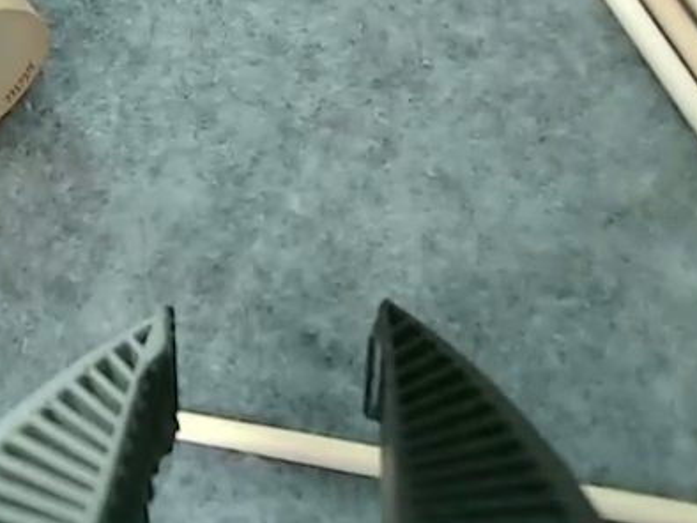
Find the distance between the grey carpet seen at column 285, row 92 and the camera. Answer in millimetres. Approximately 183 mm.
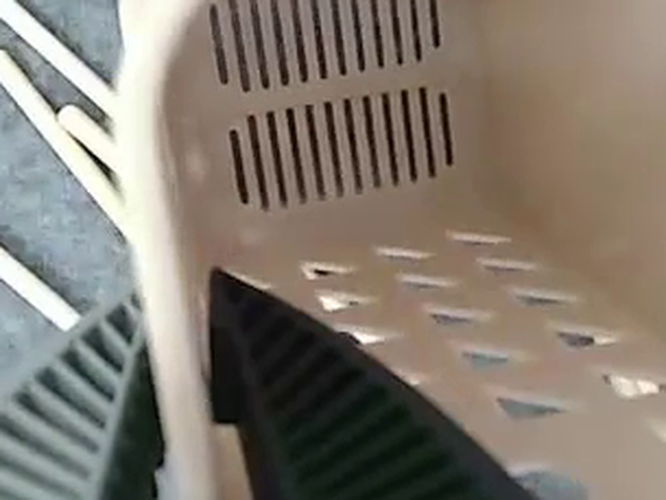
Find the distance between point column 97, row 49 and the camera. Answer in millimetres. Approximately 241 mm.
